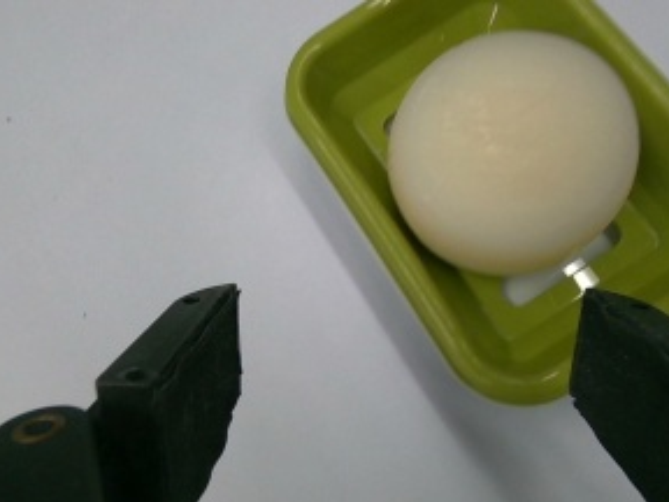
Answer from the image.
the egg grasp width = 6 cm
